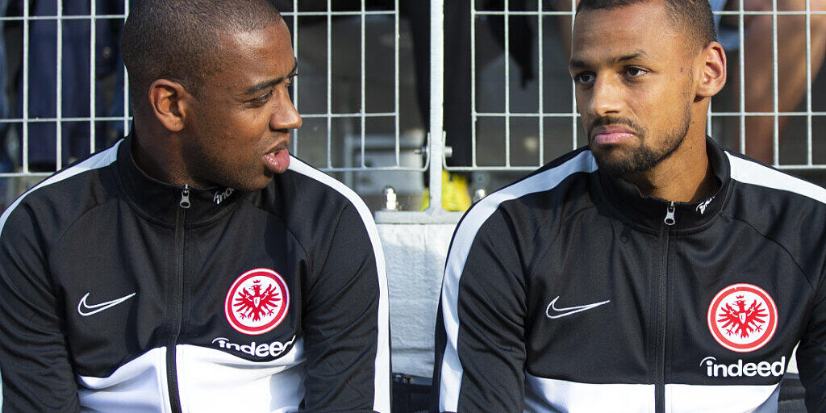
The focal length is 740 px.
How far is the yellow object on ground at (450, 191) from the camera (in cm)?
365.4
